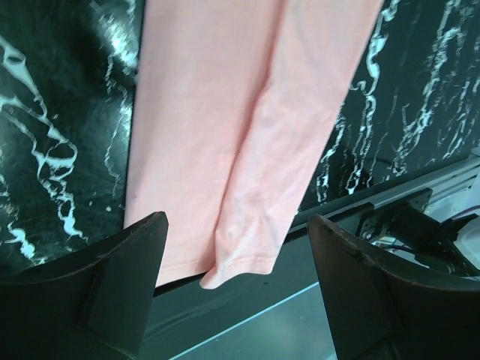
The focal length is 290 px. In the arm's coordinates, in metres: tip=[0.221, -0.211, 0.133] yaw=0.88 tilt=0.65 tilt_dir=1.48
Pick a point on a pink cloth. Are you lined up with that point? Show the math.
Pink cloth: pixel (244, 82)
Spot straight below the gripper: (160, 143)
Offset right in the image ~ 0.078 m
Offset up in the image ~ 0.041 m
Image right, in the arm's axes = (cos(yaw), sin(yaw)) = (cos(0.88), sin(0.88)) = (0.637, 0.771)
Image up, in the arm's axes = (-sin(yaw), cos(yaw)) = (-0.771, 0.637)
Move = offset right * image right + offset up * image up = 0.078 * (0.637, 0.771) + 0.041 * (-0.771, 0.637) = (0.018, 0.086) m
Goal = tip + move = (0.221, -0.211) + (0.018, 0.086) = (0.239, -0.125) m
Length of the move = sqrt(0.018**2 + 0.086**2) = 0.088 m
Lined up (within 0.02 m)? 0.088 >= 0.02, so no
